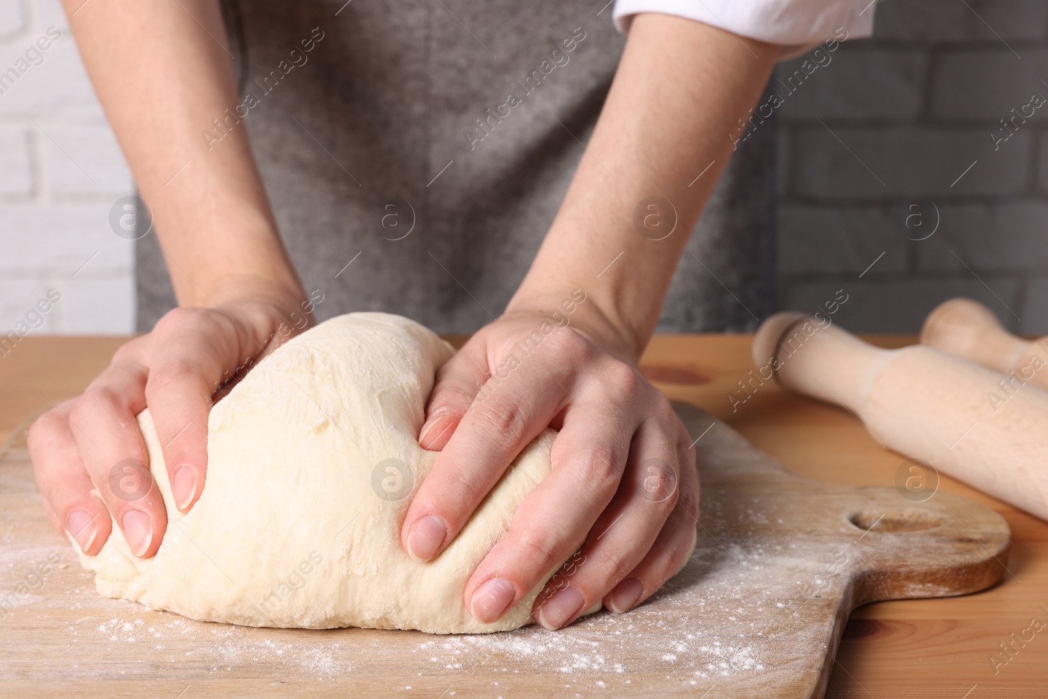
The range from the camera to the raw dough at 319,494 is 607mm.
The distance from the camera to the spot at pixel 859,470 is 815mm.
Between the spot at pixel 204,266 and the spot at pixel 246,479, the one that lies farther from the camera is the spot at pixel 204,266.
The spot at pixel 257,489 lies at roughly 610mm from the camera.
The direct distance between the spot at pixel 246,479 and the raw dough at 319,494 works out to 37mm.
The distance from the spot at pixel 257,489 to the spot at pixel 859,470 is 395mm.
